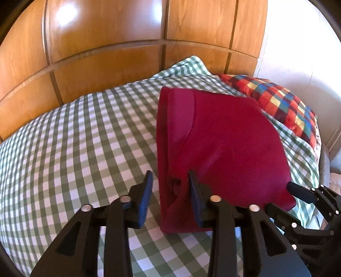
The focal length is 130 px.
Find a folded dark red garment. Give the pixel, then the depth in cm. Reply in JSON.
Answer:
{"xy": [217, 147], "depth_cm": 14.4}

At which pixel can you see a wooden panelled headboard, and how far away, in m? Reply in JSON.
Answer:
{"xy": [128, 47], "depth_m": 0.339}

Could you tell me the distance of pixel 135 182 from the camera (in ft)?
0.564

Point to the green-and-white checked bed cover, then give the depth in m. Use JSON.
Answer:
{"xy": [81, 145], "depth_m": 0.207}

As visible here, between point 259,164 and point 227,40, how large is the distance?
68.2cm

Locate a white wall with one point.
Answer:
(302,49)

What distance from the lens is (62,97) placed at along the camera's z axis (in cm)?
32.0

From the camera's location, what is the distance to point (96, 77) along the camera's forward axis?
1.163 ft

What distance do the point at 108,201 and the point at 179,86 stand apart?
0.375m

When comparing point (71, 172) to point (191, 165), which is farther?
point (71, 172)

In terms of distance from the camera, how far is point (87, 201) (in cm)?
14.3

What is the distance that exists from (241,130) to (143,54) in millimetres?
420

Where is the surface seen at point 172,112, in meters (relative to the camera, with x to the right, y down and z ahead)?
(0.002, -0.043, 0.177)

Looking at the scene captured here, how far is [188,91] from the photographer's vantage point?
220 millimetres

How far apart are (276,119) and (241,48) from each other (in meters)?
0.560

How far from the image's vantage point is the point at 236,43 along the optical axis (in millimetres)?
504

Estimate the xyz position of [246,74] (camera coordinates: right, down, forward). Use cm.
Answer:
(54.1, -49.3, 72.4)

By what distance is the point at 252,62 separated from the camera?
2.192 ft

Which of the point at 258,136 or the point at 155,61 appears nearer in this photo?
the point at 258,136

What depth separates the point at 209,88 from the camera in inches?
15.78

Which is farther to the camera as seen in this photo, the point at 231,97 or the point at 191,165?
the point at 231,97
